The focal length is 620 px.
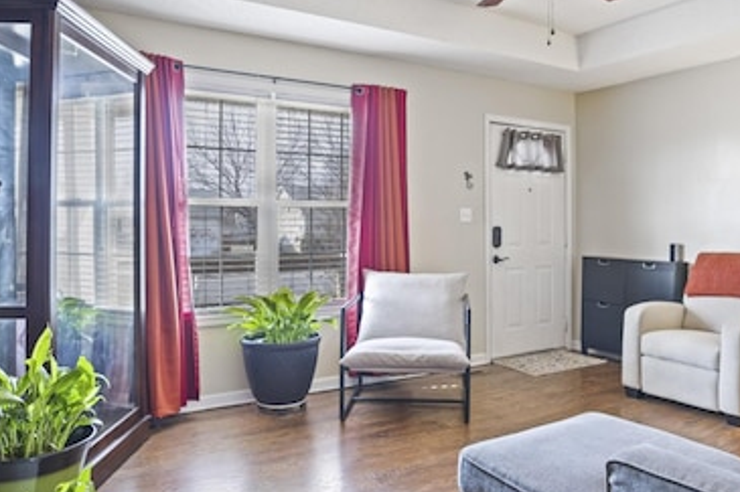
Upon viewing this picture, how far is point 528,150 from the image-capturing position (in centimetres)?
521

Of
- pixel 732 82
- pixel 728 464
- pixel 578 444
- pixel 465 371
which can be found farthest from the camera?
pixel 732 82

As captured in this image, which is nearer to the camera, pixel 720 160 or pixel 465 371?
pixel 465 371

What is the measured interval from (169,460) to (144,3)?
2422 millimetres

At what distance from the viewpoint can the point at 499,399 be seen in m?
4.02

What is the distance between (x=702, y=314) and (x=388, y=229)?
2.26 m

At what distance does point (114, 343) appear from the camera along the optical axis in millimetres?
3495

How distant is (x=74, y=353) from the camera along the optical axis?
120 inches

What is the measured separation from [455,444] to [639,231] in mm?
2808

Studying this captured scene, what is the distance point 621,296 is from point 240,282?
9.81 ft

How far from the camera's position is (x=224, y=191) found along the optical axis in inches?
162

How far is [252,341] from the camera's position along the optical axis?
3.84 meters

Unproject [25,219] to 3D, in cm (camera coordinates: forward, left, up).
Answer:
(278, 143, 11)

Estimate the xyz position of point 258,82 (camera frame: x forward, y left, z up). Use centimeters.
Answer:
(414, 71, 108)

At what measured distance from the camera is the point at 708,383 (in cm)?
350

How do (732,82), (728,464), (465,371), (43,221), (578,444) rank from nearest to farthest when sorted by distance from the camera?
1. (728,464)
2. (578,444)
3. (43,221)
4. (465,371)
5. (732,82)

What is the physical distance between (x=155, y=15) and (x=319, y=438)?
8.51 feet

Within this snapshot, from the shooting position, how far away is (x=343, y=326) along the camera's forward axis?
394 cm

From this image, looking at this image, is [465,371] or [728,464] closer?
[728,464]

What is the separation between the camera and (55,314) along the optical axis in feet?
9.21

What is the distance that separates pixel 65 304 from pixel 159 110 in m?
1.29

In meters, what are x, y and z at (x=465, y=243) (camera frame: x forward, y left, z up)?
(4.92, -0.79, 0.02)

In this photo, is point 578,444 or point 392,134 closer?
point 578,444
